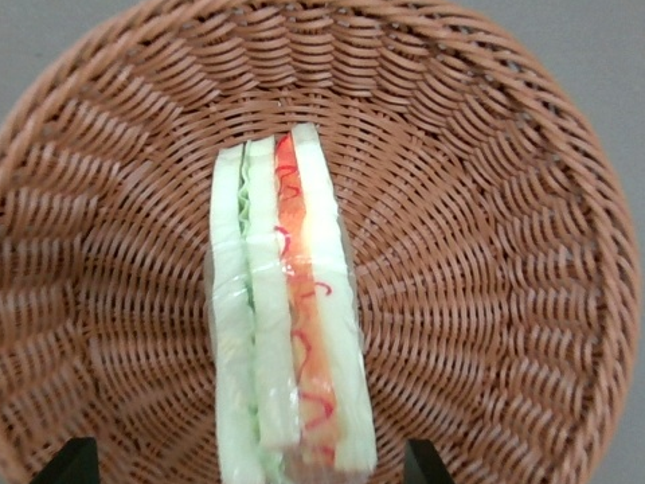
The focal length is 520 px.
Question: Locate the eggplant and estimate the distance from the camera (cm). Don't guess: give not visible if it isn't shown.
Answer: not visible

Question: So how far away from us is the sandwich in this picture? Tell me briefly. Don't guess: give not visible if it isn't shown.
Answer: Roughly 16.5 centimeters.

